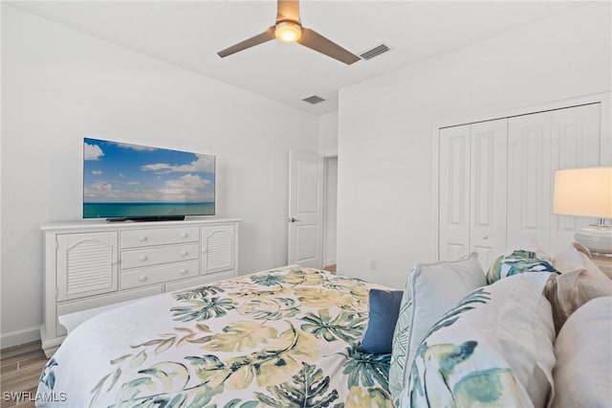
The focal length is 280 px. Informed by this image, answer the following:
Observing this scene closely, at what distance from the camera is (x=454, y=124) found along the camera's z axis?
122 inches

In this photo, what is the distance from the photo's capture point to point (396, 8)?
2.40m

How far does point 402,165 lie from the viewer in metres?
3.52

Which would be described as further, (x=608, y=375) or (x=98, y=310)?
(x=98, y=310)

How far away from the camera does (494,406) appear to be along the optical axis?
0.36 m

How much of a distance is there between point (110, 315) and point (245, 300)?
647mm

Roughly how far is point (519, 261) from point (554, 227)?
2.13m

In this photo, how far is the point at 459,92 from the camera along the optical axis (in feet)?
10.1

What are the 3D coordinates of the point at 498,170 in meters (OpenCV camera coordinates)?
(1.92, -0.33, 2.82)

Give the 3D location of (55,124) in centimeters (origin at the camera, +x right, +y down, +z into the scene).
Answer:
(-238, -75, 269)

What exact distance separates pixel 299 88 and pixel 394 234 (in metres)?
2.44

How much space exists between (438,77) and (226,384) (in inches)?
139

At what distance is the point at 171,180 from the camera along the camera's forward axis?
10.6 ft

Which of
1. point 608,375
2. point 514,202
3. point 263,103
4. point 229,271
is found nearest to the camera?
point 608,375

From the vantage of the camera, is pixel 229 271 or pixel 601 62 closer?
pixel 601 62

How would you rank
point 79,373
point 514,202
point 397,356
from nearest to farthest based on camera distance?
point 397,356, point 79,373, point 514,202

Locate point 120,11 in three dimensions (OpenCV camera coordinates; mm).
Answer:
(-1641, -1692, 2498)

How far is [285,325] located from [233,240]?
246 centimetres

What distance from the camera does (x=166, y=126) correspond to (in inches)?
136

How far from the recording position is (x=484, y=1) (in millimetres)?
2336

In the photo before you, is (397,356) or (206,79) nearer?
(397,356)

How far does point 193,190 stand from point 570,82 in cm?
388

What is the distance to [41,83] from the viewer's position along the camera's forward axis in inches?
103
